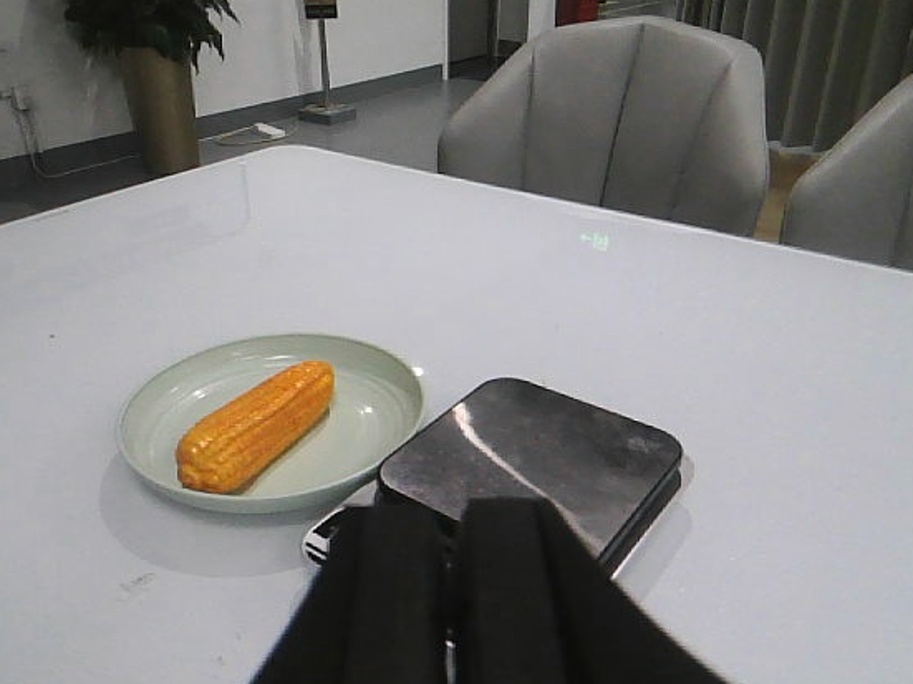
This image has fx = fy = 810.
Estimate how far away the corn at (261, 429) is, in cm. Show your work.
Real size ≈ 4.4 cm
Opposite edges: (235, 399), (281, 453)
Size in the image = √((281 − 235)² + (453 − 399)²) = 71 px
Depth = focal length × real size / size in the image = 810 × 4.4 / 71 = 50.2 cm
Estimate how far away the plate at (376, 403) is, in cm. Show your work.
Real size ≈ 18.9 cm
Opposite edges: (120, 423), (416, 423)
Size in the image = 416 − 120 = 296 px
Depth = focal length × real size / size in the image = 810 × 18.9 / 296 = 51.7 cm
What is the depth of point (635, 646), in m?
0.09
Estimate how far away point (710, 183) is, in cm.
108.5
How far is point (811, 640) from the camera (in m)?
0.40
